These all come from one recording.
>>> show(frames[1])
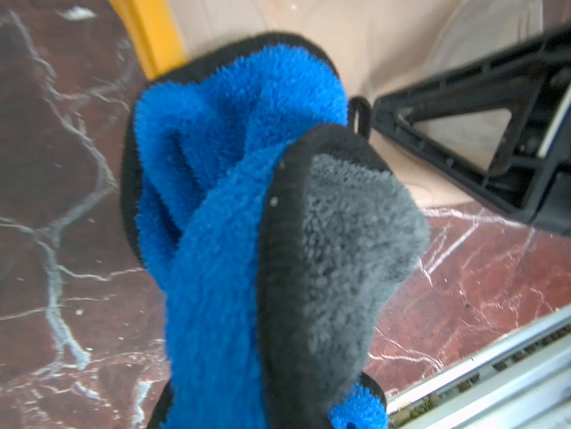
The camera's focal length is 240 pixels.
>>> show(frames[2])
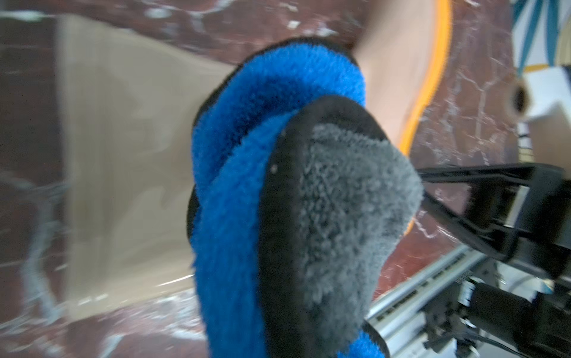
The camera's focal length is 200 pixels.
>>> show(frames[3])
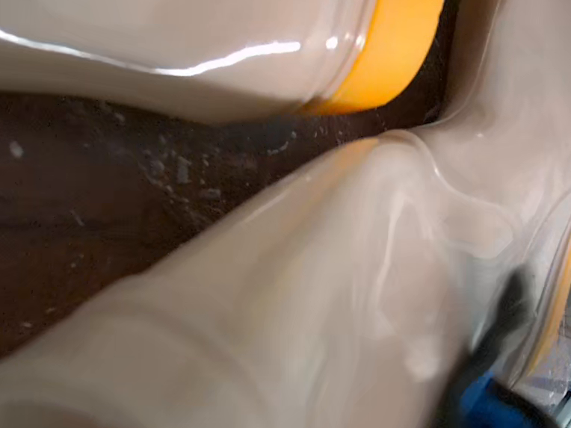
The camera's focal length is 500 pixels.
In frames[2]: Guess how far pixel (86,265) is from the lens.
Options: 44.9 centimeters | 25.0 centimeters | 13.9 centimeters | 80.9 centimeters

13.9 centimeters

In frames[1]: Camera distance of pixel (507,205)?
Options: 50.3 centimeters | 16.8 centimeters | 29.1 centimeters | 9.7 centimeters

9.7 centimeters

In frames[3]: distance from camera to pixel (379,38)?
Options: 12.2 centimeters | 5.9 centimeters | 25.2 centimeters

12.2 centimeters

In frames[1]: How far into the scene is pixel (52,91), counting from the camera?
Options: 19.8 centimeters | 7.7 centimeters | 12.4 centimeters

12.4 centimeters

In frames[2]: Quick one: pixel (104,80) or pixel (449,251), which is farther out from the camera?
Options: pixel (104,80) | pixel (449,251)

pixel (449,251)

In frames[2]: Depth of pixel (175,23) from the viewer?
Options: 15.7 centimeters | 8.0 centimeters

15.7 centimeters

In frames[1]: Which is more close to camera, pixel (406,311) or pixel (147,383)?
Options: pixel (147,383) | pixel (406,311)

pixel (147,383)

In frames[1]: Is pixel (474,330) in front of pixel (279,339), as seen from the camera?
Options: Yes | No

No

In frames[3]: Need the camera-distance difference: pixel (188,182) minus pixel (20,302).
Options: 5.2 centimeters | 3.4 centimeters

3.4 centimeters

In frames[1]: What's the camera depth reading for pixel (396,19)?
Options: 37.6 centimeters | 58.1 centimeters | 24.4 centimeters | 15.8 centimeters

15.8 centimeters

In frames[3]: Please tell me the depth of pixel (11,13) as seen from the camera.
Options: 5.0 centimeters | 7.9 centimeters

7.9 centimeters

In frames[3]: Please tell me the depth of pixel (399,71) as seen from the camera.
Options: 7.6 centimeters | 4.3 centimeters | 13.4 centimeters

13.4 centimeters

